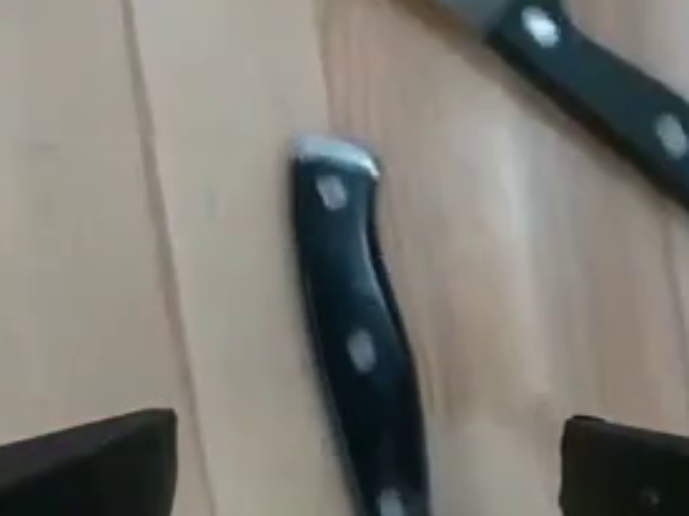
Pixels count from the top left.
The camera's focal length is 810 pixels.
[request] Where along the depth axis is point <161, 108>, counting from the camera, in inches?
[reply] approx. 7.8 in
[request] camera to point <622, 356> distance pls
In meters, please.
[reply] approx. 0.201 m
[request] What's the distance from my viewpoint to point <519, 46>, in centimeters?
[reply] approx. 19.6 cm
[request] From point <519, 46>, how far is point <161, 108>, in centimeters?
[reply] approx. 8.6 cm
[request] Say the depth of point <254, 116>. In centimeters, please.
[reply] approx. 19.8 cm
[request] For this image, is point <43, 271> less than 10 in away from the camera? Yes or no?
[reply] yes
